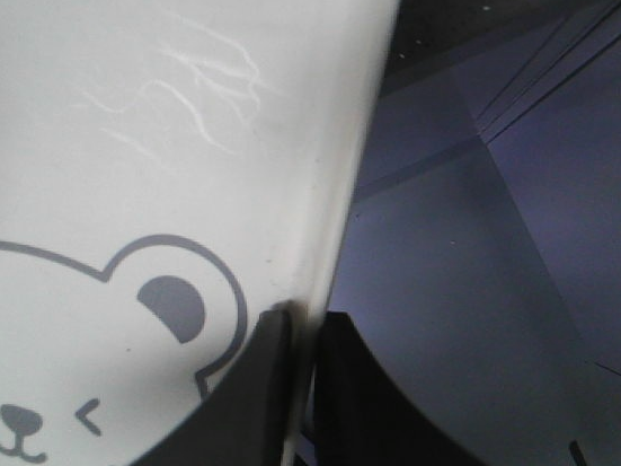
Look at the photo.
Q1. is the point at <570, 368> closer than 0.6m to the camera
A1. no

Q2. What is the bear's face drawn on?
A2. A white surface

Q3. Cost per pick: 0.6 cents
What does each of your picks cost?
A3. Each pick costs 0.6 cents.

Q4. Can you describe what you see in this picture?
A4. A white surface with a grey line drawing of a bear's face fills the left side, with a dark gripper part at the bottom and a dim bluish-grey area on the right.

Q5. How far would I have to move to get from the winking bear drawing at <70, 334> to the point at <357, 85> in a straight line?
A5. 0.093m

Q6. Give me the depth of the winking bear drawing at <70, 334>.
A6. 0.141m

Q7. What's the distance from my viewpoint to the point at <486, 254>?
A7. 1.003m

